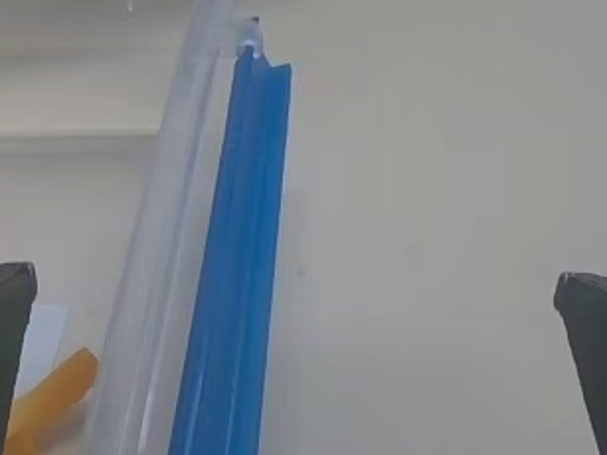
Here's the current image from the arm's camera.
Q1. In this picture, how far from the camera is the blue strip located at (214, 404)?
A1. The camera's distance to the blue strip located at (214, 404) comes out to 135mm.

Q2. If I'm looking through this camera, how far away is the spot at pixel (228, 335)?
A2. The distance from the camera to the spot at pixel (228, 335) is 146mm.

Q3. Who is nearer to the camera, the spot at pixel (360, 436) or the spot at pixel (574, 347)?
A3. Looking at the spot at pixel (360, 436) and the spot at pixel (574, 347), the camera sits closer to the spot at pixel (574, 347).

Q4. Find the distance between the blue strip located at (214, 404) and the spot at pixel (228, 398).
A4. The segment joining the blue strip located at (214, 404) and the spot at pixel (228, 398) has a length of 5mm.

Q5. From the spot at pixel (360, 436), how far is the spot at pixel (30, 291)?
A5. Measured point to point, the spot at pixel (360, 436) and the spot at pixel (30, 291) are 91mm apart.

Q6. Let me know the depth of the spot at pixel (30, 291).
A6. The photo places the spot at pixel (30, 291) at a depth of 95mm.

